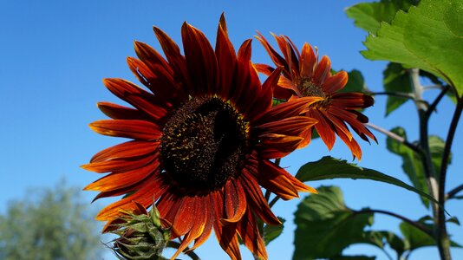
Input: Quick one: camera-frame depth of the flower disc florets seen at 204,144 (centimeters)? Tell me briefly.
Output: Looks like 53.3 centimetres.
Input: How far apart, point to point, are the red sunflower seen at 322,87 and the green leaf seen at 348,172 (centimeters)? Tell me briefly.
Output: approx 8.4 centimetres
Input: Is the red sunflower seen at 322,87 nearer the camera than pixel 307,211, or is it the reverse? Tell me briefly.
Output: Pretty sure it's the red sunflower seen at 322,87.
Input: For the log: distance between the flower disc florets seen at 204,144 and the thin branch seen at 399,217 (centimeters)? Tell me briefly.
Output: Around 32.7 centimetres, point to point.
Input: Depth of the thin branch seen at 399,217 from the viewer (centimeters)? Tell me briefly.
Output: Roughly 79.6 centimetres from the viewpoint.
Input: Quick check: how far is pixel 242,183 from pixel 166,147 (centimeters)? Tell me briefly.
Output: Close to 6.3 centimetres.
